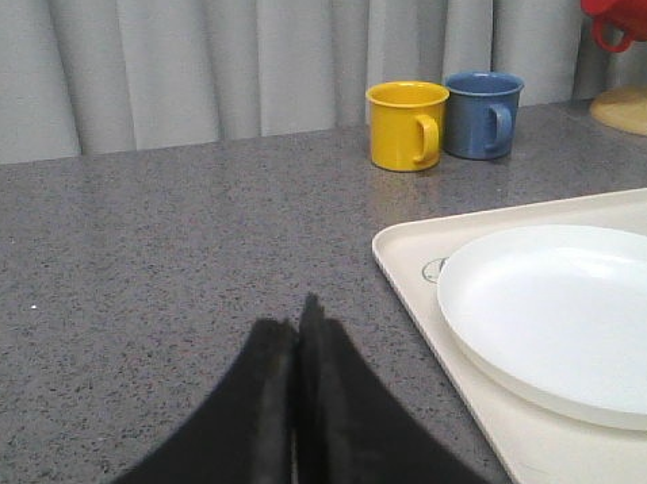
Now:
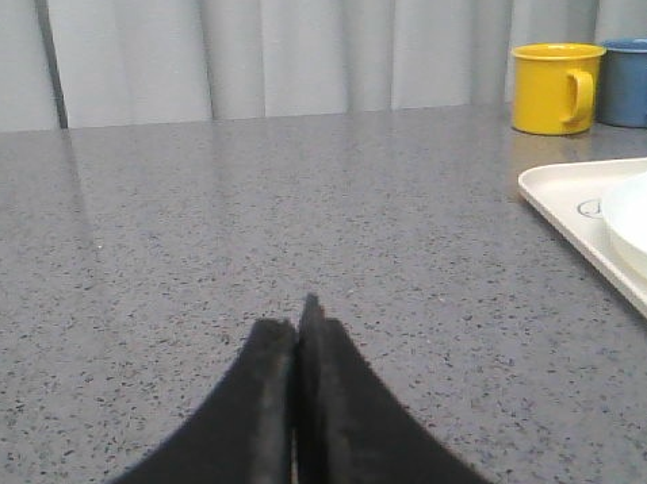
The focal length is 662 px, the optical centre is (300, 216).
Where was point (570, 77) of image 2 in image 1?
[418, 123]
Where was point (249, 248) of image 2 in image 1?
[126, 340]
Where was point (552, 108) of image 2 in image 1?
[405, 149]
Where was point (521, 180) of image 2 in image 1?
[374, 243]
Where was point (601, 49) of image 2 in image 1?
[445, 91]
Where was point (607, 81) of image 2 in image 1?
[451, 120]
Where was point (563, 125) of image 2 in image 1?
[415, 163]
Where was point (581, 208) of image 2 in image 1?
[425, 271]
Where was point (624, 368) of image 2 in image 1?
hidden
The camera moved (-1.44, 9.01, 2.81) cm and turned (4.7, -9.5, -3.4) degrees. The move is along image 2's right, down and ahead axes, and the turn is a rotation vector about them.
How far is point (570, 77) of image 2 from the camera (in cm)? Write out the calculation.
In image 1: (418, 123)
Lens distortion: small
With the camera's turn undone = (418, 123) rotated by (-4.7, 9.5, 3.4) degrees = (538, 186)
Disparity in y = 186 - 77 = 109 px
Pixels from centre = 186 - 216 = -30 px
Depth = (focal length * move down - pixels from centre * move ahead) / disparity = (662 * 9.01 - (-30) * 2.81) / 109 = (5964.62 - (-84.3)) / 109 = 6048.92 / 109 = 55.5 cm
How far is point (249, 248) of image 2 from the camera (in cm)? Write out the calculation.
In image 1: (126, 340)
Lens distortion: small
With the camera's turn undone = (126, 340) rotated by (-4.7, 9.5, 3.4) degrees = (229, 385)
Disparity in y = 385 - 248 = 137 px
Pixels from centre = 385 - 216 = 169 px
Depth = (focal length * move down - pixels from centre * move ahead) / disparity = (662 * 9.01 - 169 * 2.81) / 137 = (5964.62 - 474.89) / 137 = 5489.73 / 137 = 40.1 cm
